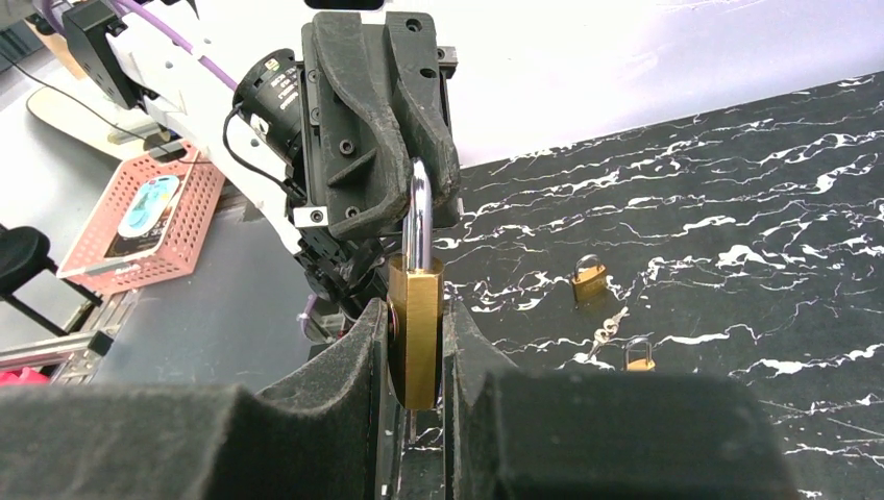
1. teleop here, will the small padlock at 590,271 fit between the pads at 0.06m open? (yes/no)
yes
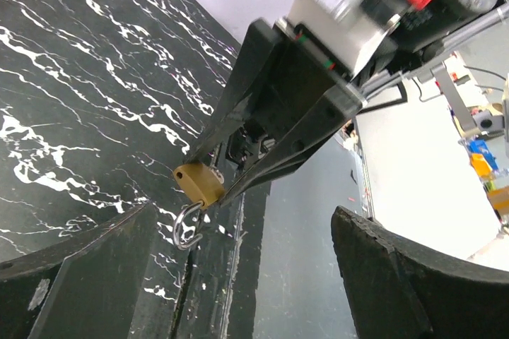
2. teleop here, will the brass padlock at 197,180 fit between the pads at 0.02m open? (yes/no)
no
